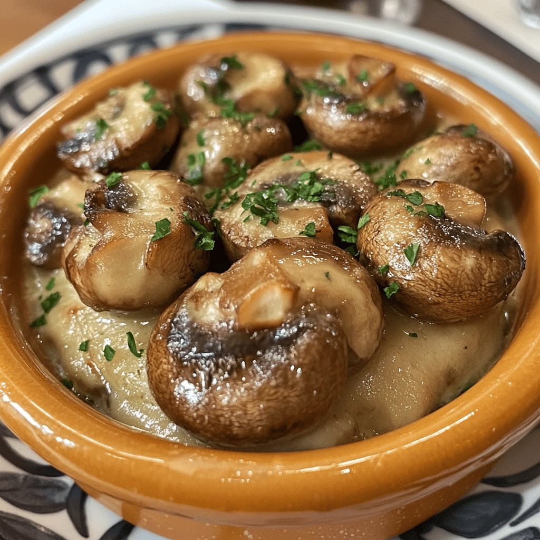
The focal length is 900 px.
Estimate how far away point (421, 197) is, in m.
0.184
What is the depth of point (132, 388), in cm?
18.3
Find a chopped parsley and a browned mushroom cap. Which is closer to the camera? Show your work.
Chopped parsley: at (200, 233), depth ≈ 18.6 cm
Browned mushroom cap: at (265, 341), depth ≈ 16.3 cm
Comparison: 16.3 < 18.6
Closer: browned mushroom cap
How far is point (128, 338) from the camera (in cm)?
18.6
